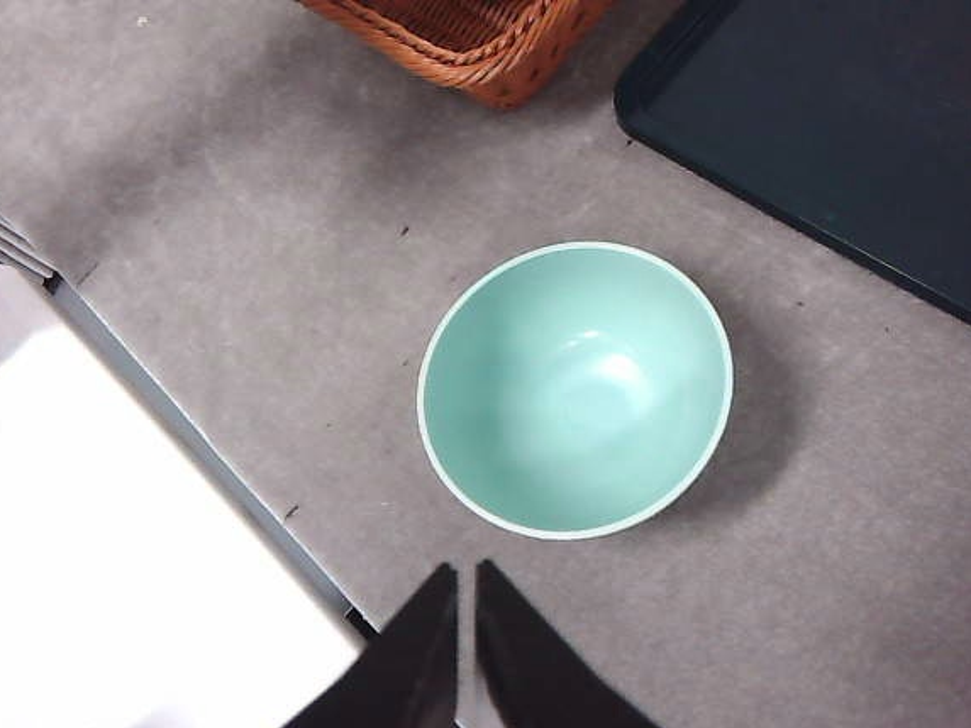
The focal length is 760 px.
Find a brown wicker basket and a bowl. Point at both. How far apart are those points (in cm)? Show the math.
Brown wicker basket: at (495, 49), depth ≈ 34.5 cm
Bowl: at (575, 398), depth ≈ 34.5 cm
Offset in the image plane ≈ 16.1 cm
Depth offset = 34.5 - 34.5 = 0.0 cm
Distance = √(offset in the image plane² + depth offset²) = √(16.1² + 0.0²) = 16.1 cm
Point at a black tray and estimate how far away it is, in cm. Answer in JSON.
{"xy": [839, 114], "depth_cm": 34.5}
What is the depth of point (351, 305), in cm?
40.2
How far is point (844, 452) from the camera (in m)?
0.301
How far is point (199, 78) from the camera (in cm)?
50.2
